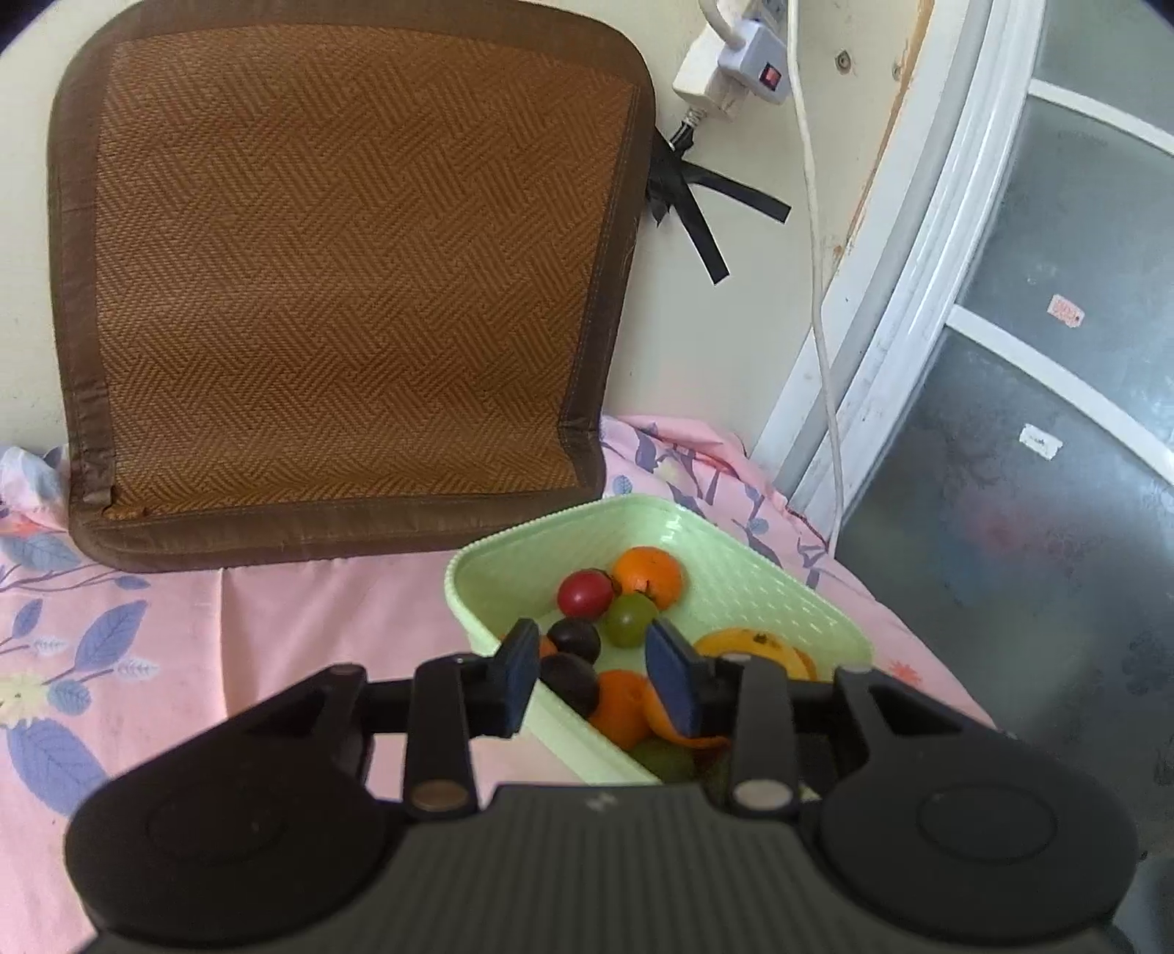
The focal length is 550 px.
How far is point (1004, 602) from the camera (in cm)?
40.0
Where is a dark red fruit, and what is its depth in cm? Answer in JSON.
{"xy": [585, 594], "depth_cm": 27.8}
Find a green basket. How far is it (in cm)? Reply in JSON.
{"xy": [503, 577], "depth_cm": 25.4}
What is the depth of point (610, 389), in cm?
45.7
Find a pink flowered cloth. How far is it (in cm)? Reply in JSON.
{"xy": [152, 687], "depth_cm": 16.4}
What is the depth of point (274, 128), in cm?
20.2
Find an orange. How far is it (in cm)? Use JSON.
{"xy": [650, 571], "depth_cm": 29.9}
